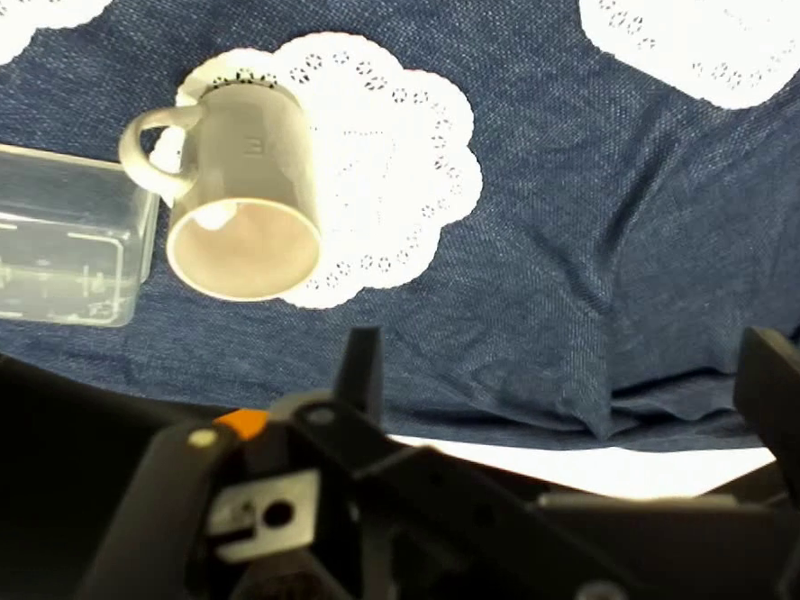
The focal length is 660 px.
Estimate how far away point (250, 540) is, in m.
0.113
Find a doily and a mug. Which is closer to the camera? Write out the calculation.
Doily: at (710, 17), depth ≈ 47.1 cm
Mug: at (237, 193), depth ≈ 36.1 cm
Compare the depths: 36.1 < 47.1
Answer: mug
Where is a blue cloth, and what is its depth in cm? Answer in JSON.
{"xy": [677, 218], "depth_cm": 63.6}
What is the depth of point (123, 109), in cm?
44.0
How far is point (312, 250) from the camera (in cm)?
40.0
